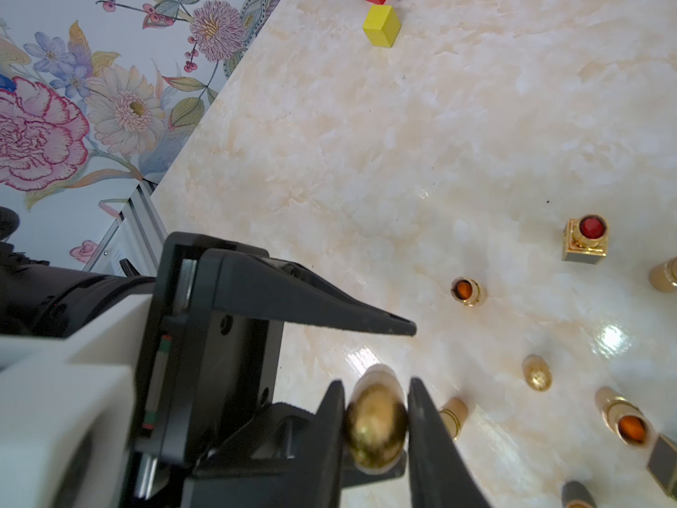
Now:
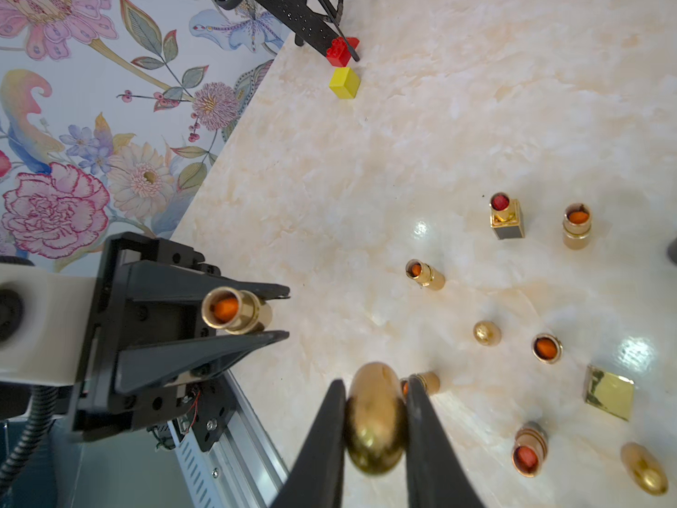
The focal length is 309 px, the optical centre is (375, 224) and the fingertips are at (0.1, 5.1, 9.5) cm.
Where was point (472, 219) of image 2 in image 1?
[530, 228]
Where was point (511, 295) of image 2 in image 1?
[570, 331]
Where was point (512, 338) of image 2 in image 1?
[565, 382]
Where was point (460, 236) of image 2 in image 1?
[512, 246]
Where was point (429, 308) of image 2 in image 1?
[463, 324]
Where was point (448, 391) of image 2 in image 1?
[477, 424]
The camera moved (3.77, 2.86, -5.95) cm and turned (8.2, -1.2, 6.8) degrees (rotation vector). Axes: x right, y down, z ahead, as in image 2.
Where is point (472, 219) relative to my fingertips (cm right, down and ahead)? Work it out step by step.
Match in image 1: (530, 228)
Lens distortion: small
Corrected for the turn = (530, 228) rotated by (-8.2, 1.2, -6.8) degrees = (541, 254)
Parallax in x = 541 - 472 = 69 px
Pixels from centre = 541 - 375 = 166 px
Depth = (focal length * move right - pixels from centre * move ahead) / parallax = (309 * 3.77 - 166 * (-5.95)) / 69 = (1164.93 - (-987.7)) / 69 = 2152.63 / 69 = 31.2 cm
Right of the camera = (x - centre x) * depth / focal length = (472 - 375) * 31.2 / 309 = 9.8 cm
Down from the camera = (y - centre y) * depth / focal length = (219 - 224) * 31.2 / 309 = -0.5 cm
Offset = (right, down, depth) - fingertips = (9.8, -0.5, 31.2) - (0.1, 5.1, 9.5) = (9.7, -5.6, 21.7) cm
Is that point where the fingertips would close? no
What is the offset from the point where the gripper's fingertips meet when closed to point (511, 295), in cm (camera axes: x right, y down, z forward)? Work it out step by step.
Match in image 1: (570, 331)
Lens distortion: small
Corrected for the turn = (570, 331) rotated by (-8.2, 1.2, -6.8) degrees = (606, 359)
Parallax in x = 606 - 511 = 95 px
Pixels from centre = 606 - 375 = 231 px
Depth = (focal length * move right - pixels from centre * move ahead) / parallax = (309 * 3.77 - 231 * (-5.95)) / 95 = (1164.93 - (-1374.45)) / 95 = 2539.38 / 95 = 26.7 cm
Right of the camera ~ 11.8 cm
Down from the camera ~ 5.7 cm
Offset = (right, down, depth) - fingertips = (11.8, 5.7, 26.7) - (0.1, 5.1, 9.5) = (11.7, 0.6, 17.2) cm
Is that point where the fingertips would close? no
